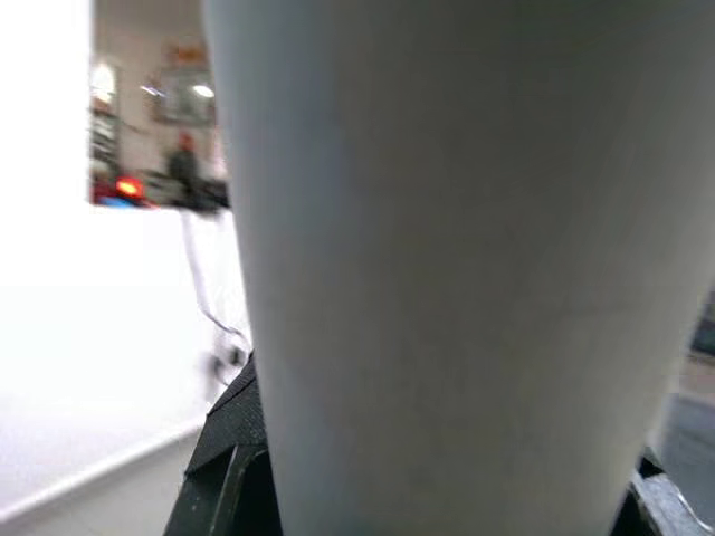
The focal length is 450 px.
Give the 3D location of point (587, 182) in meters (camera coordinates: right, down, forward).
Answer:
(0.024, -0.009, 0.048)

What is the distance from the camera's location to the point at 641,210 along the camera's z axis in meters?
0.05

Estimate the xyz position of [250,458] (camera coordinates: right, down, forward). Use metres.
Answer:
(-0.016, 0.029, 0.068)

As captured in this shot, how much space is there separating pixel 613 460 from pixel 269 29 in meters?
0.07

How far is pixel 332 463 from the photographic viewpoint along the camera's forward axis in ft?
0.20

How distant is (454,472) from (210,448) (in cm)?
3.9

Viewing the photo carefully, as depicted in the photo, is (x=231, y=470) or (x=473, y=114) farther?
(x=231, y=470)

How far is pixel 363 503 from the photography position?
6.1 centimetres

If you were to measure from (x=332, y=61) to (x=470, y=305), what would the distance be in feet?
0.10

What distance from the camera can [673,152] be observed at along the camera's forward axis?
5.0cm

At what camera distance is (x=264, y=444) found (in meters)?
0.07

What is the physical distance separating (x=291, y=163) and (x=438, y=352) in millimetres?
28

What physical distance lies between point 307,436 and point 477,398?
0.02m

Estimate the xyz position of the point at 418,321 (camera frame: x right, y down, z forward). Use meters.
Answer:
(0.007, 0.006, 0.052)

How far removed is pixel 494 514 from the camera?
0.193ft

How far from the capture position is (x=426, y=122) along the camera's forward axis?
0.05 metres

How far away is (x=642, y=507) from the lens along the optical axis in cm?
6.2

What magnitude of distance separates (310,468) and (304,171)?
0.04 m

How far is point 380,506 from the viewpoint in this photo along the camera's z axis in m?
0.06
